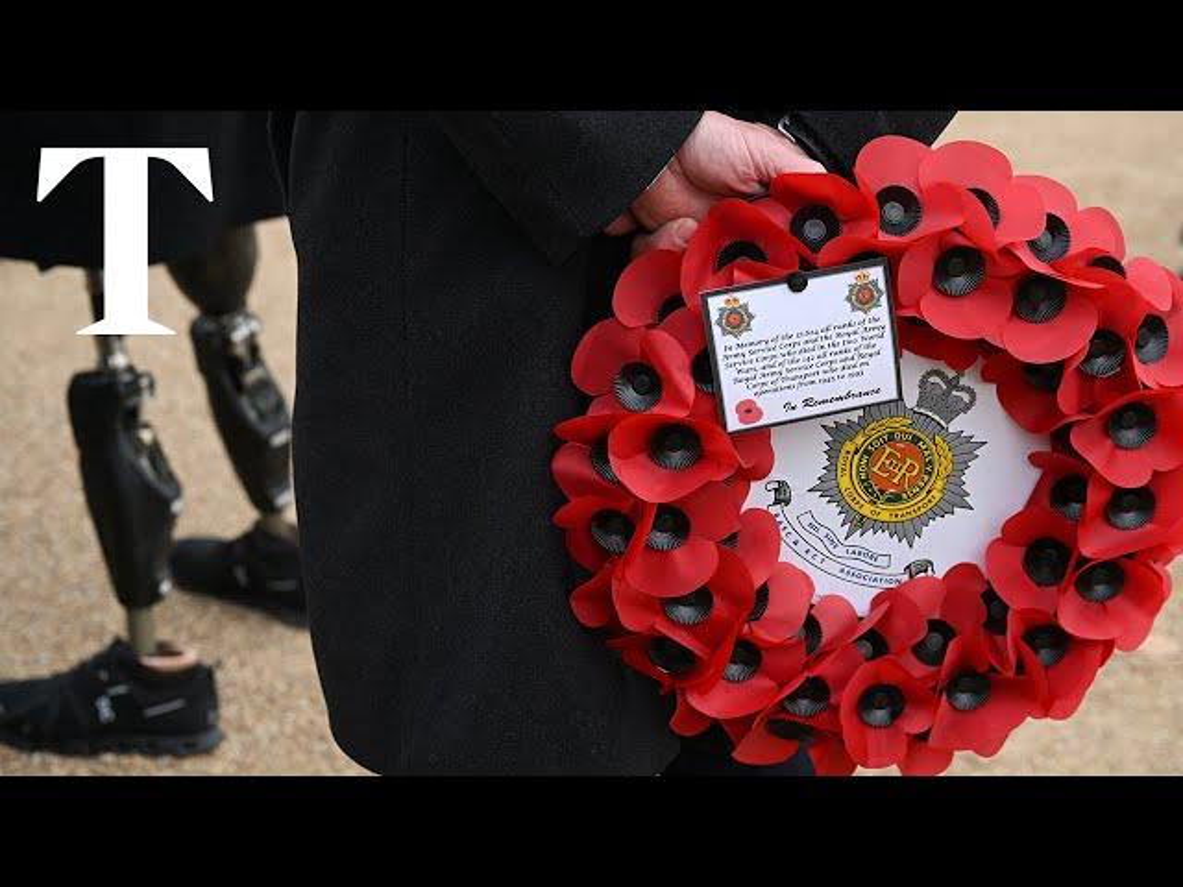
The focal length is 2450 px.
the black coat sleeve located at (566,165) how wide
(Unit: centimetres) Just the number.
13.6
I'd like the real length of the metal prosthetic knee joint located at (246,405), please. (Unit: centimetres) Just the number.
25.4
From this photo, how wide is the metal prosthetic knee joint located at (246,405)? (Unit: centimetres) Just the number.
8.8
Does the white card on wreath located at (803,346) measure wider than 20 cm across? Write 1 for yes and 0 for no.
0
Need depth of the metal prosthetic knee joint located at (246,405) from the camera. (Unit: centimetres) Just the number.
305.1
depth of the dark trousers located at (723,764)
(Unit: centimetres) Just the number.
200.6
